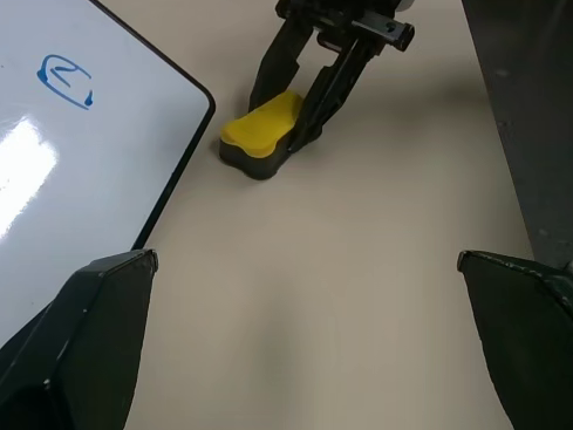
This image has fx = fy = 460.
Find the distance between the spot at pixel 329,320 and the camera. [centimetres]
20.7 cm
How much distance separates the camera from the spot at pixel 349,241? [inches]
9.4 in
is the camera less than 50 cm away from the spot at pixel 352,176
yes
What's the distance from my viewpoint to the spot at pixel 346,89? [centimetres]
26.1 cm
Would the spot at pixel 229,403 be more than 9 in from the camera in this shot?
no
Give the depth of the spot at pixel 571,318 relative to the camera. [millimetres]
69 mm
